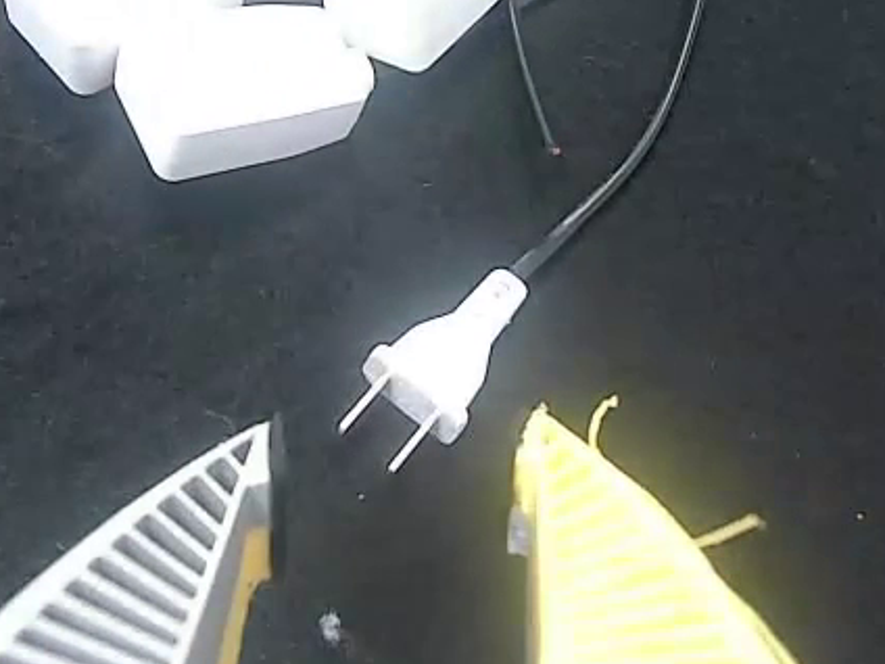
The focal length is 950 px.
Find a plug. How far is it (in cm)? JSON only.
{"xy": [428, 374], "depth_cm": 19.1}
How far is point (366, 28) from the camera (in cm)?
22.0
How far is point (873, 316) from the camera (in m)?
0.236
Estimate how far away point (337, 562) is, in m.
0.184
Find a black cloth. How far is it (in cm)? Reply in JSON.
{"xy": [1, 324], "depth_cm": 19.2}
